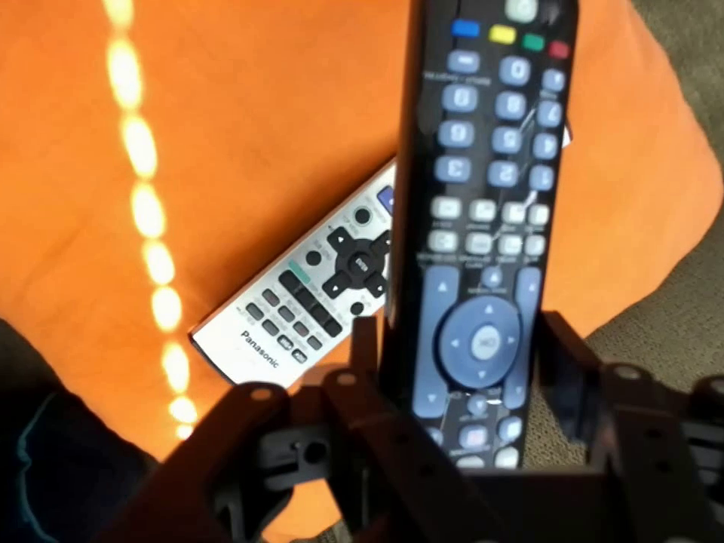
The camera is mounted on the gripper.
| which nearer the point at <375, 516> vs the black remote at pixel <485, 234> | The point at <375, 516>. |
| less depth (the point at <617, 57> vs the point at <713, 324>) | The point at <617, 57>. |
| the point at <603, 274> camera depth | 0.301 m. |
| nearest to cam (the point at <288, 280>|the point at <710, 87>) | The point at <288, 280>. |
| distance between the black remote at pixel <485, 234> and the point at <713, 324> | 0.330 m. |
